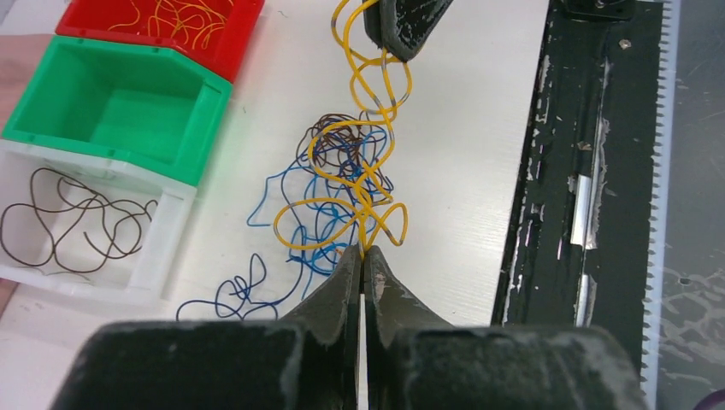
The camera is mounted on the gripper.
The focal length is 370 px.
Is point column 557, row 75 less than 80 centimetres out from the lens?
yes
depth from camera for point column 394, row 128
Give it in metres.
roughly 0.394 metres
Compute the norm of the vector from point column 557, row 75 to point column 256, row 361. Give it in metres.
roughly 0.444 metres
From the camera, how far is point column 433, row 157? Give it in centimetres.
roughly 38.1 centimetres
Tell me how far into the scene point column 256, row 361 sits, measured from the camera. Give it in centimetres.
roughly 3.1 centimetres
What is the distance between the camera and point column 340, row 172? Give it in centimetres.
roughly 38.4 centimetres
